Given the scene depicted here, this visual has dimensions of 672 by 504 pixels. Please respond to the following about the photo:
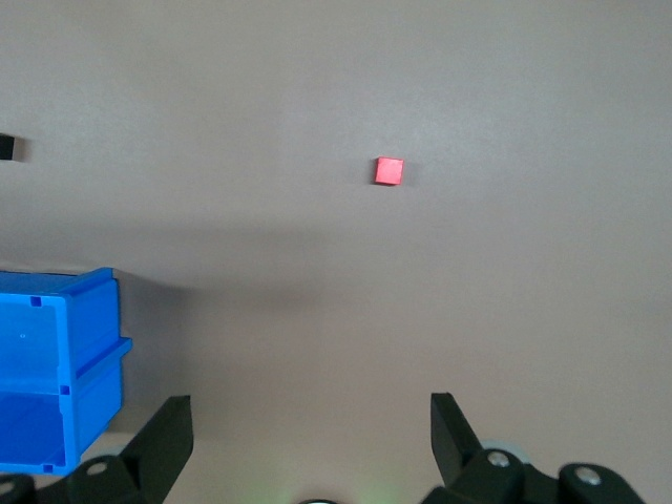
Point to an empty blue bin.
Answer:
(51,378)

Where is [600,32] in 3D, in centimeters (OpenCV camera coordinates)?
(35.6, -30.2, 54.9)

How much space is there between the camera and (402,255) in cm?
61.5

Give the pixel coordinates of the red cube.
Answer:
[389, 169]

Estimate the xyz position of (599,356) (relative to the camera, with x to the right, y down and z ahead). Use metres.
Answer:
(0.411, 0.162, 0.635)

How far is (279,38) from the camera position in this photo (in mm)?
563

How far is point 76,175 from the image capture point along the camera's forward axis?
607mm

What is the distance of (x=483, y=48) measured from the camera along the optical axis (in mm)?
558

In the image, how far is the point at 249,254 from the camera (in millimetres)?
622

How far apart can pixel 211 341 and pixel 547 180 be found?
569 mm

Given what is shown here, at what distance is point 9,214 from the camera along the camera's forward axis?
62.1 centimetres

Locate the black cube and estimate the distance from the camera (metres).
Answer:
(5, 147), 0.588 metres

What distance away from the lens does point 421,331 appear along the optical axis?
2.088ft

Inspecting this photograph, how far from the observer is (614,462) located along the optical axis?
668 millimetres

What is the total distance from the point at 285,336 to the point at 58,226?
390mm

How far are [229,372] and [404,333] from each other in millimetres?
290

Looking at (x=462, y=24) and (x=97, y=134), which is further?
(x=97, y=134)

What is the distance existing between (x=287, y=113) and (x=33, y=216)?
1.392 feet

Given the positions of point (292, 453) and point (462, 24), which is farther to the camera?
point (292, 453)

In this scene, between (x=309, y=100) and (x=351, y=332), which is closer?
(x=309, y=100)
